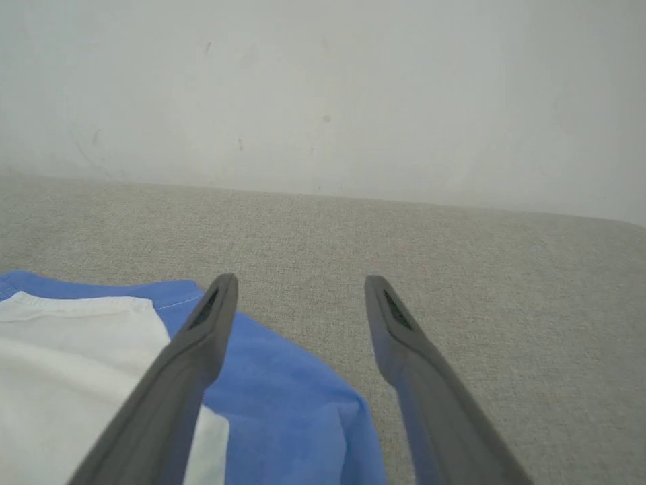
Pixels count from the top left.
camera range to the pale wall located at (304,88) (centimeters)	44.4
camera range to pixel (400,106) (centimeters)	45.0
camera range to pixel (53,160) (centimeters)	52.8
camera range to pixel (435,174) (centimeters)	50.5
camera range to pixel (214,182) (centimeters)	53.5
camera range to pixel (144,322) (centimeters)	21.1
